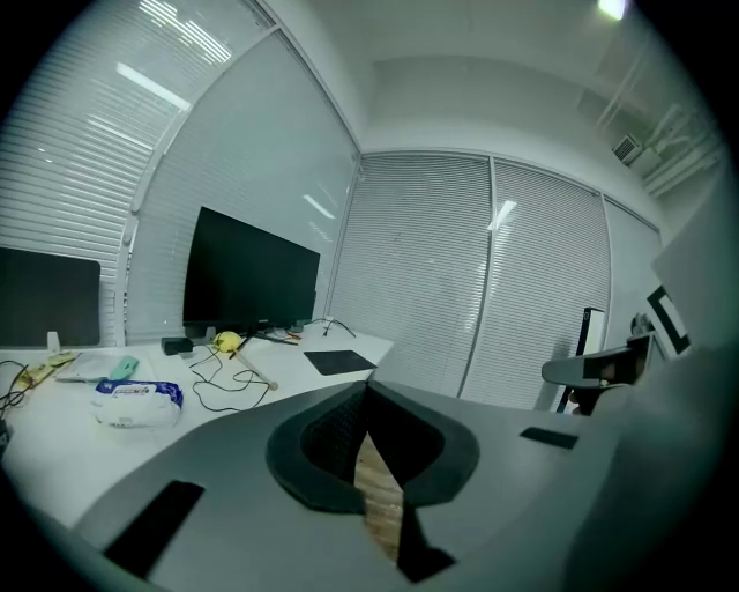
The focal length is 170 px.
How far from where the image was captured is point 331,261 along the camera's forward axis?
1.358 m

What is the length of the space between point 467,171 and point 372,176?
2.595 ft

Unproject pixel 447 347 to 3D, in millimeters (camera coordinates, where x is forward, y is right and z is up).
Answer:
(1119, 554, -341)

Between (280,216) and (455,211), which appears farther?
(455,211)

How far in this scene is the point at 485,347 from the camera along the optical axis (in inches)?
40.52

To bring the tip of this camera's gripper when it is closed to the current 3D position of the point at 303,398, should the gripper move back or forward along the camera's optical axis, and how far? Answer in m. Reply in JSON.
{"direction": "back", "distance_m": 0.032}

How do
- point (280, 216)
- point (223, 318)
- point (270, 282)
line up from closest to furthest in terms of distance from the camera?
point (223, 318)
point (270, 282)
point (280, 216)

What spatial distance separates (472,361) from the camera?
1041 mm

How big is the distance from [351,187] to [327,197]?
37.3 cm

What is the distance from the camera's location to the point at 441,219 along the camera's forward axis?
1154 mm

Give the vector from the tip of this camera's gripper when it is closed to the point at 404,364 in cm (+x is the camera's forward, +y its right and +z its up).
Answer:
(109.1, 26.1, -43.0)

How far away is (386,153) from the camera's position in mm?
1293

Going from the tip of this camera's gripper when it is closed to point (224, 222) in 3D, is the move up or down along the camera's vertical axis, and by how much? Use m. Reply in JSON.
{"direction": "up", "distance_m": 0.294}

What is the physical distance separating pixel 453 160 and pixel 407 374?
1.746 meters

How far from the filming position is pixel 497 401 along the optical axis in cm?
97.7

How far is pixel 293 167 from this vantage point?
0.792 m

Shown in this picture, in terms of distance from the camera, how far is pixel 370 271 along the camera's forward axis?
51.68 inches

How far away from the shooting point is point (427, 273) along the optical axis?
3.863 ft

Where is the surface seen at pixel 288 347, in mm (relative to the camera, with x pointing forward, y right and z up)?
(702, -345, -214)

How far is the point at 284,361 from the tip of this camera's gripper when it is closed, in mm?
579

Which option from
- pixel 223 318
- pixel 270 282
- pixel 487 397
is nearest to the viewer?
pixel 223 318

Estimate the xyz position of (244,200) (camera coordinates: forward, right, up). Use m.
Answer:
(0.608, -0.540, 0.429)

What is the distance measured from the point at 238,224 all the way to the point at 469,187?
1479 millimetres

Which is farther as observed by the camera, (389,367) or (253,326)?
(389,367)

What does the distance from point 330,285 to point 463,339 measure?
3.544 ft

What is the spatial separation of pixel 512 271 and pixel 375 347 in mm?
1052
